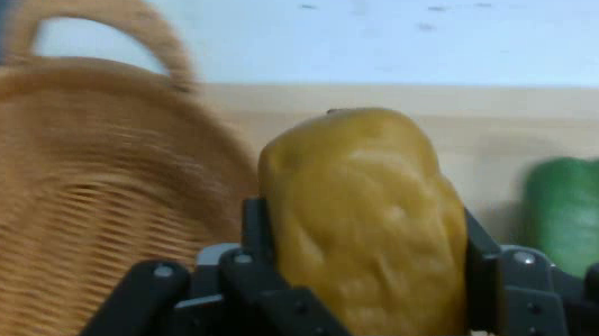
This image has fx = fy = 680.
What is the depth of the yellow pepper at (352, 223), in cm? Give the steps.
Real span ≈ 4.3 cm
Opposite edges: (271, 223), (465, 223)
Span in the image = 465 − 271 = 194 px
Distance from the camera = focal length × real span / span in the image = 680 × 4.3 / 194 = 15.1 cm
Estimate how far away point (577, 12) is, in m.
0.44
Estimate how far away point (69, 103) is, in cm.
38.7
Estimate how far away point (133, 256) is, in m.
0.38
